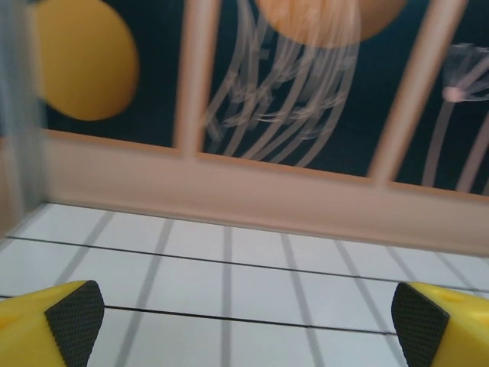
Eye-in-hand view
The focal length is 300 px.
Question: how much sideways and how much vertical for the gripper to target the grey strip at (134,321)
Give it in cm.
Answer: left by 12 cm; down by 20 cm

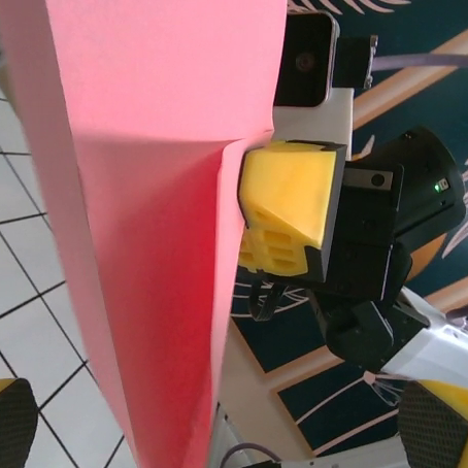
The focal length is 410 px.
Question: how much sideways and how much vertical for the gripper to target the pink sheet at (145,97)
Give it in cm.
Answer: left by 2 cm; up by 6 cm

